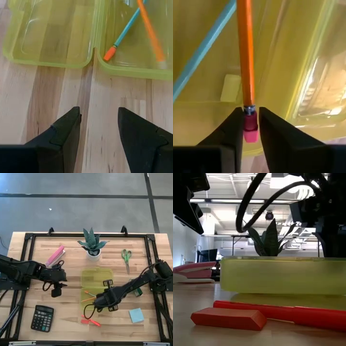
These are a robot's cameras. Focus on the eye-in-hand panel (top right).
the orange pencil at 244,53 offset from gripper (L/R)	0.007 metres to the left
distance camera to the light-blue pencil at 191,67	0.109 metres
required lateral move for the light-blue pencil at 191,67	left
